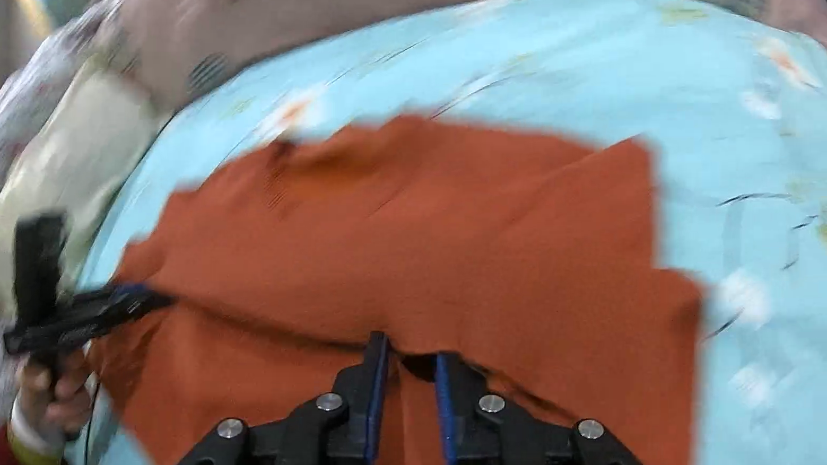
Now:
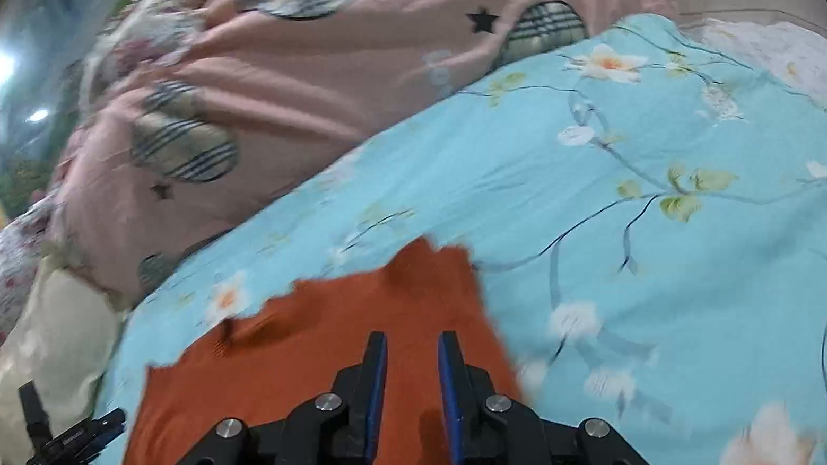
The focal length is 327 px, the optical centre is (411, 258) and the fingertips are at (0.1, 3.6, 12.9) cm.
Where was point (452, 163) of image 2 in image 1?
[625, 54]
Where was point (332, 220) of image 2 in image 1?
[458, 56]
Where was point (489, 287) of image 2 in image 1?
[664, 210]
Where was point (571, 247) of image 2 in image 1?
[749, 215]
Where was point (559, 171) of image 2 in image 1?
[740, 128]
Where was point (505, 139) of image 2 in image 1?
[685, 62]
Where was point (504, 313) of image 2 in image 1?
[674, 246]
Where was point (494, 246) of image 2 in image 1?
[672, 165]
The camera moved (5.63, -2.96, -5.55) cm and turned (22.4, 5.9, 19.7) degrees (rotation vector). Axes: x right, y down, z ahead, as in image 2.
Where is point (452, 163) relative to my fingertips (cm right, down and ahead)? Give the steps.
Match in image 1: (625, 54)
Lens distortion: too large to triangulate
Depth by eye ~ 30.6 cm
Right of the camera ~ 4.0 cm
Down from the camera ~ -9.2 cm
From the fingertips = (right, down, depth) - fingertips = (4.0, -9.2, 30.6) - (0.1, 3.6, 12.9) = (3.9, -12.8, 17.7) cm
Between the fingers? no
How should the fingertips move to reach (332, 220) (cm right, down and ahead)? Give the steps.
Match in image 1: (458, 56)
Lens distortion: noticeable, but triangulation still works here
Without the rotation = (458, 56) rotated by (-22.4, -5.9, -19.7) degrees = (379, 205)
Parallax in x = 379 - 332 = 47 px
Pixels from centre = 379 - 411 = -32 px
Depth = (focal length * move right - pixels from centre * move ahead) / parallax = (327 * 5.63 - (-32) * (-5.55)) / 47 = (1841.01 - 177.6) / 47 = 1663.41 / 47 = 35.4 cm
Right of the camera ~ -8.7 cm
Down from the camera ~ -4.1 cm
From the fingertips = (right, down, depth) - fingertips = (-8.7, -4.1, 35.4) - (0.1, 3.6, 12.9) = (-8.8, -7.7, 22.5) cm
Between the fingers? no
